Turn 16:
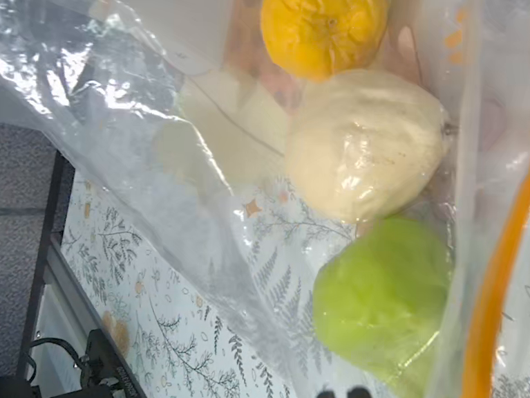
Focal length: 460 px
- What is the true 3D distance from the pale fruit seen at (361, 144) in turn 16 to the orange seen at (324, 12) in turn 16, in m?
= 0.063
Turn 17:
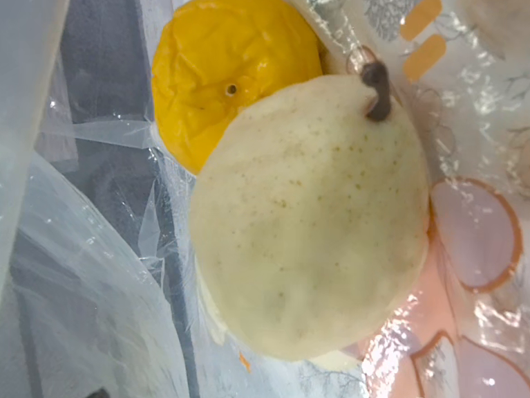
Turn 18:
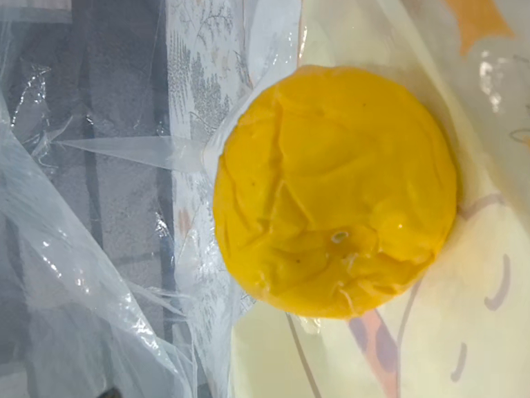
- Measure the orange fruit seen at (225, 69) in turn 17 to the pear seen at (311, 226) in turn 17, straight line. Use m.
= 0.071
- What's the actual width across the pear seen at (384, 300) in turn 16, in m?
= 0.058
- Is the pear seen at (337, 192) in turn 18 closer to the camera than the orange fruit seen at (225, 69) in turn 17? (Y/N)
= Y
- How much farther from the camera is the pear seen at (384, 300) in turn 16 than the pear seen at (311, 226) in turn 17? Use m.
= 0.076
